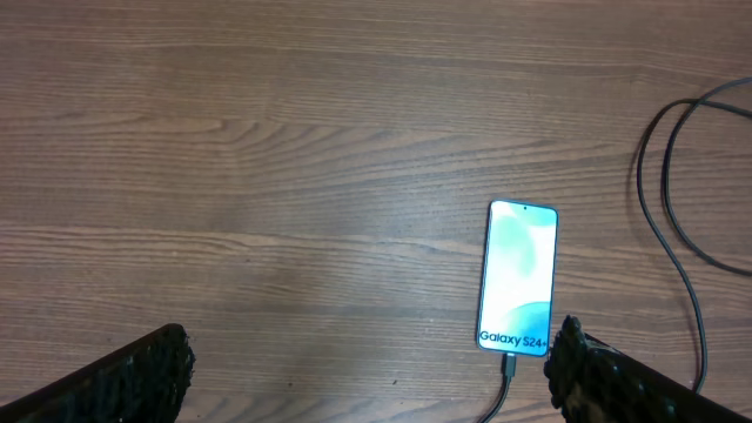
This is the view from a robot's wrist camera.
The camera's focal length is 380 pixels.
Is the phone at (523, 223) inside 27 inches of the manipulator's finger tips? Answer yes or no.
yes
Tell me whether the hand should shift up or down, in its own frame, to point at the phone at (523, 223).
down
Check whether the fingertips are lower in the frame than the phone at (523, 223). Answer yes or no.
yes
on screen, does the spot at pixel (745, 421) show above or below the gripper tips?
below
